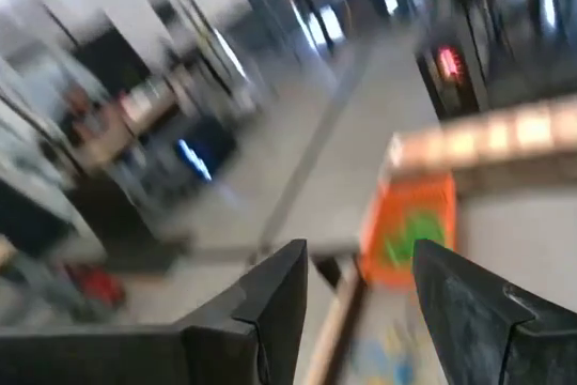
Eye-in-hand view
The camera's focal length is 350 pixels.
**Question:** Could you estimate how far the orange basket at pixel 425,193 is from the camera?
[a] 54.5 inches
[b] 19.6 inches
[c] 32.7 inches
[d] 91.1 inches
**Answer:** b

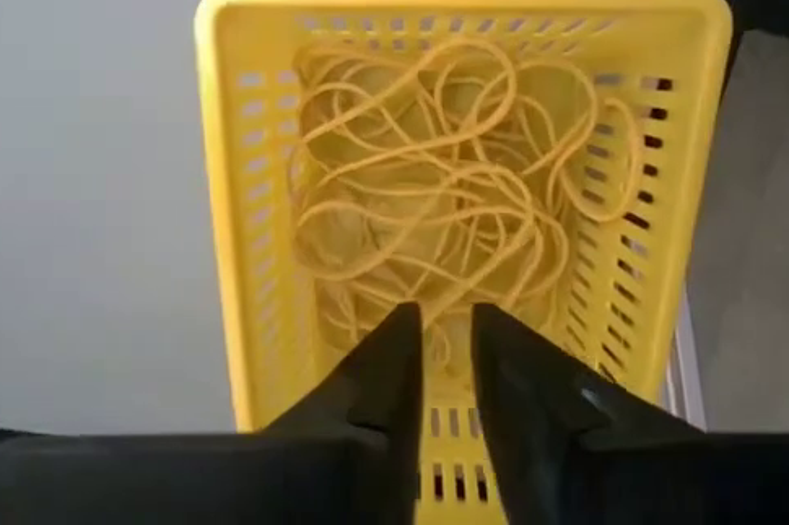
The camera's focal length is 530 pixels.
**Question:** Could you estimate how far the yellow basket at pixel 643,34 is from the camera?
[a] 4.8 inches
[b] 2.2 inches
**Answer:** a

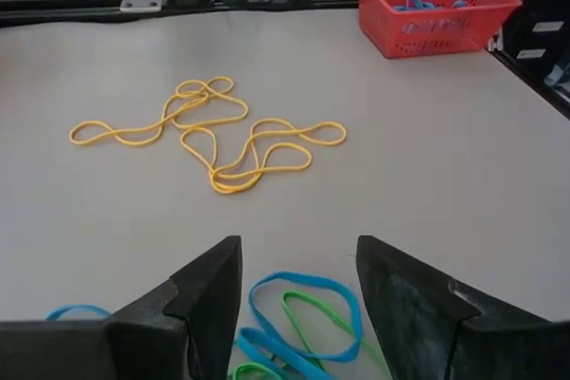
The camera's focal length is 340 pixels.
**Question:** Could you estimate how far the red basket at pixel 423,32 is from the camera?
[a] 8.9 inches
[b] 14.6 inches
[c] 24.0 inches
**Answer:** b

